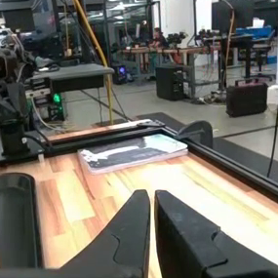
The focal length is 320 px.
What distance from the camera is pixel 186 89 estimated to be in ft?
17.022

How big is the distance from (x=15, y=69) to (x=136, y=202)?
1.824 feet

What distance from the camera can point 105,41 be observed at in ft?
17.409

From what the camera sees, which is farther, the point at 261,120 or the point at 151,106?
the point at 151,106

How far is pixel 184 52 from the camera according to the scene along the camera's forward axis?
5.172 meters

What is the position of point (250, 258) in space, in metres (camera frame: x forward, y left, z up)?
(0.063, -0.022, -0.024)

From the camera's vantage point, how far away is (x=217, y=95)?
187.73 inches

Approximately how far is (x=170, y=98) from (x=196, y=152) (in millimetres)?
4493

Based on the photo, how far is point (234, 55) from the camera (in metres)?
5.100

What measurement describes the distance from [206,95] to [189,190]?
4561 millimetres

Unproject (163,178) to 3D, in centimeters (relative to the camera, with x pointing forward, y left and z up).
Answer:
(57.4, -4.3, -7.1)

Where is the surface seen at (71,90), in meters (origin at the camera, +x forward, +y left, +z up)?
(1.144, 0.247, 0.177)

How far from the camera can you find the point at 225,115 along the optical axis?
4.121m

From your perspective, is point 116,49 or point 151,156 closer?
point 151,156

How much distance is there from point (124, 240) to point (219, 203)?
434 mm

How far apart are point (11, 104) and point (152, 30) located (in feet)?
17.386

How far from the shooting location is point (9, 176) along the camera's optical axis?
0.584 m

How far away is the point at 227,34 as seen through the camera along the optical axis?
473.2 centimetres

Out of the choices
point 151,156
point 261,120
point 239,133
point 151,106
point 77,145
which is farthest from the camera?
point 151,106

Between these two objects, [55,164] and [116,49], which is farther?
[116,49]

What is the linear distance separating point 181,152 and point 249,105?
365.9 cm

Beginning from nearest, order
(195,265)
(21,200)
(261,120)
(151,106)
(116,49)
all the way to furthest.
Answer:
(195,265) → (21,200) → (261,120) → (151,106) → (116,49)

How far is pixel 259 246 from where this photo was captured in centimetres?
37.8
